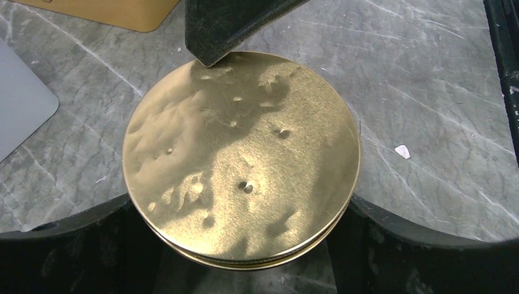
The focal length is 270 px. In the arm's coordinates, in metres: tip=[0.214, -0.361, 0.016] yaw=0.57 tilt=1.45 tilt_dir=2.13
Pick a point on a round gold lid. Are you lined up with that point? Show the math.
Round gold lid: pixel (242, 146)
Going straight down, the gripper lands at: (248, 179)
Error right in the picture ≈ -0.001 m
Error up in the picture ≈ -0.017 m (as if seen from straight overhead; perspective puts the point's pixel above the landing spot)
Picture right, in the arm's axes = (cos(yaw), sin(yaw)) = (cos(0.57), sin(0.57)) = (0.842, 0.540)
Picture up, in the arm's axes = (-sin(yaw), cos(yaw)) = (-0.540, 0.842)
Move = error right · picture right + error up · picture up = -0.001 · (0.842, 0.540) + (-0.017) · (-0.540, 0.842) = (0.008, -0.015) m
Goal = tip + move = (0.214, -0.361) + (0.008, -0.015) = (0.222, -0.376) m
Distance to move = √(0.008² + (-0.015)²) = 0.017 m
Lined up (within 0.02 m)? 0.017 < 0.02, so yes
